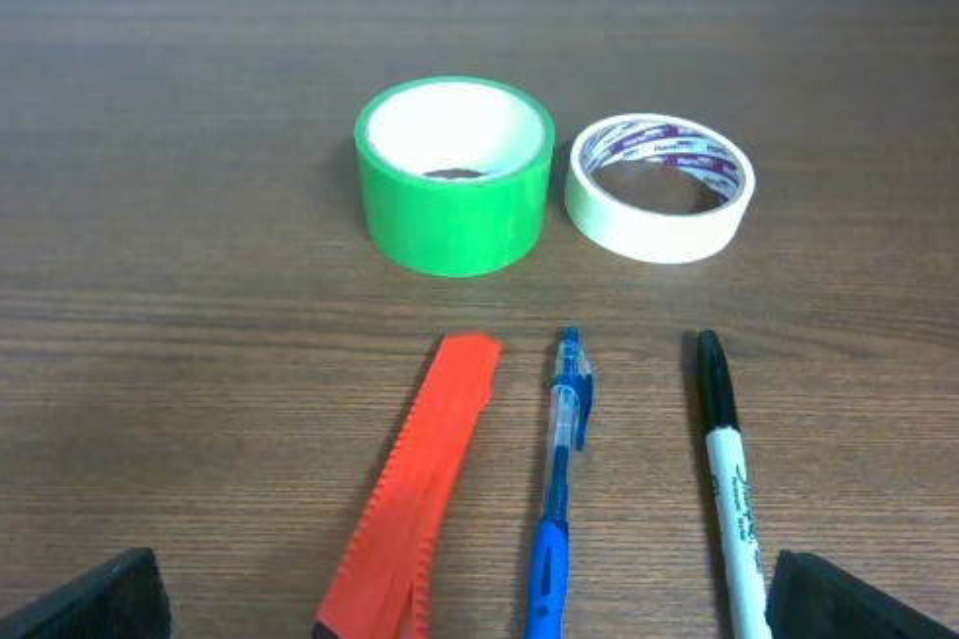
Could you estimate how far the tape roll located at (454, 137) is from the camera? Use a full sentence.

The estimated depth of the tape roll located at (454, 137) from the camera is 13.0 inches.

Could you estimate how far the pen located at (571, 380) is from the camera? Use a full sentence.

The estimated depth of the pen located at (571, 380) from the camera is 9.8 inches.

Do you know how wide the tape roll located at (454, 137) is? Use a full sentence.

A gripper closing on the tape roll located at (454, 137) needs an opening of about 3.2 inches.

